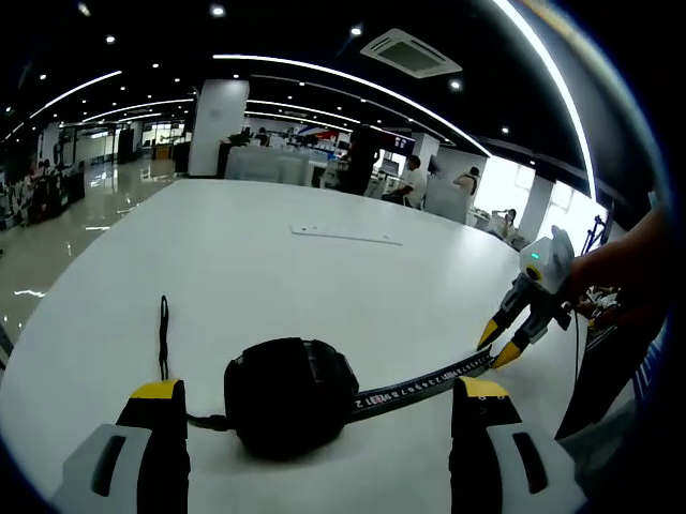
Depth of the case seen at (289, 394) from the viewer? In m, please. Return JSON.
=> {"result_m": 0.111}
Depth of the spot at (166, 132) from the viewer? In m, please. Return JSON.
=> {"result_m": 3.685}
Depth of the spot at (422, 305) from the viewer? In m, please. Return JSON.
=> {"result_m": 0.339}
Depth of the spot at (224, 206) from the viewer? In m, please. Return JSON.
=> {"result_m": 0.573}
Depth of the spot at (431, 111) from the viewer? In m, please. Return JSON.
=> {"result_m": 3.691}
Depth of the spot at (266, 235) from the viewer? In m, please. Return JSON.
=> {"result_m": 0.455}
